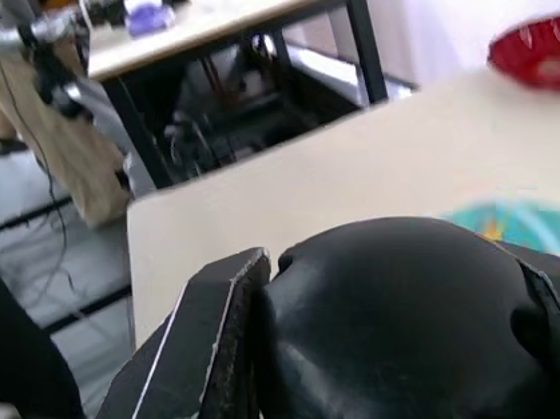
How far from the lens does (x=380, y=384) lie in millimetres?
62

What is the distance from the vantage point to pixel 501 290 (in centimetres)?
7.0

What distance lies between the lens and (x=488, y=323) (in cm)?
6.6

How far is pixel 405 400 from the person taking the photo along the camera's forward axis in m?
0.060

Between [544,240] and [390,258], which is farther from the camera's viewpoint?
[544,240]

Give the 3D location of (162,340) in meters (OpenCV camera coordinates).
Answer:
(-0.015, 0.017, 0.068)

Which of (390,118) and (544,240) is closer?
(544,240)

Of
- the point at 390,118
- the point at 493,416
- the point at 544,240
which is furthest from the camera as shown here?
the point at 390,118

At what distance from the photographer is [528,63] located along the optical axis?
75.5 cm

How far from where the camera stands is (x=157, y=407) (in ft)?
0.198

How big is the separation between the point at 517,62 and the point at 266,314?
79.7 cm

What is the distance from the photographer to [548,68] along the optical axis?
0.736 m

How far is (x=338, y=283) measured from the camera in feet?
0.236

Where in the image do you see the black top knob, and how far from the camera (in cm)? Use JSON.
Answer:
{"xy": [392, 338], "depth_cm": 6.4}

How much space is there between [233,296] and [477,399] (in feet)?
0.117

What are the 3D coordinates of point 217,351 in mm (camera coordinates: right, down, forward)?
(-8, 18, 66)
